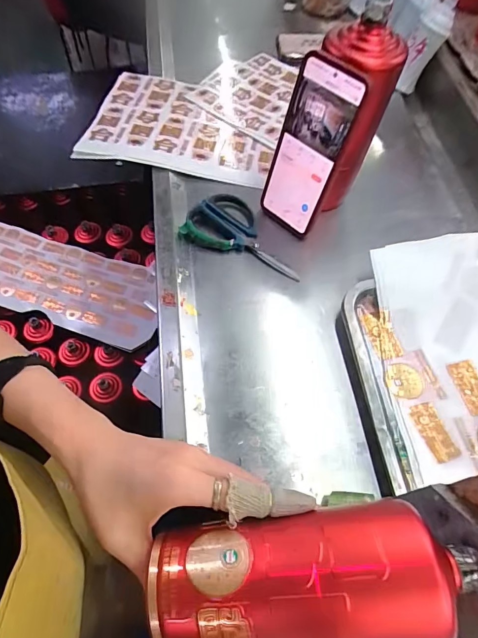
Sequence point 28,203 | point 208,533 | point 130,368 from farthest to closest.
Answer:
point 28,203, point 130,368, point 208,533

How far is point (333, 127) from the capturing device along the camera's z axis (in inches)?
17.87

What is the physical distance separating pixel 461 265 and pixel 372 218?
0.463 feet

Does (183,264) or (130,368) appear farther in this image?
(130,368)

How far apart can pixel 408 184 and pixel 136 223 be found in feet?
2.978

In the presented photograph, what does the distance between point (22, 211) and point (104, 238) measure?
1.008ft

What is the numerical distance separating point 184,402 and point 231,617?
0.214 meters

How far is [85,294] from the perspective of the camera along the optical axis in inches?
37.50

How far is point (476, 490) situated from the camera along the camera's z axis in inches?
9.45

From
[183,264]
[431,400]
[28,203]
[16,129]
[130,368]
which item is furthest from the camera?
[16,129]

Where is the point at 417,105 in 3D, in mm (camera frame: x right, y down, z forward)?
(310, -363, 784)

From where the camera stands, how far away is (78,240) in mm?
1092

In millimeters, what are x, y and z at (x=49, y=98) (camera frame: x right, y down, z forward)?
(-635, -708, 1368)

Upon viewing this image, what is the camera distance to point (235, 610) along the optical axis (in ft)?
0.604

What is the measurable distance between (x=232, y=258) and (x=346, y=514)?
347 millimetres

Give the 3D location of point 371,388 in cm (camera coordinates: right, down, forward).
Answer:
(13.0, 7.2, 38.1)

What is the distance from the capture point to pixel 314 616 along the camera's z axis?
0.191 m

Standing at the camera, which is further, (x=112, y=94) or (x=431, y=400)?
(x=112, y=94)

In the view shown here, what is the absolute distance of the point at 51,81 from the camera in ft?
4.528

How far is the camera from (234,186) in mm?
578

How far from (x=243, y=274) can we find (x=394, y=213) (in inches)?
9.78

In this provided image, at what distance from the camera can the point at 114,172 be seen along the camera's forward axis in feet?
3.834

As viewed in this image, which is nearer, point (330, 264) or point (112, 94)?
point (330, 264)
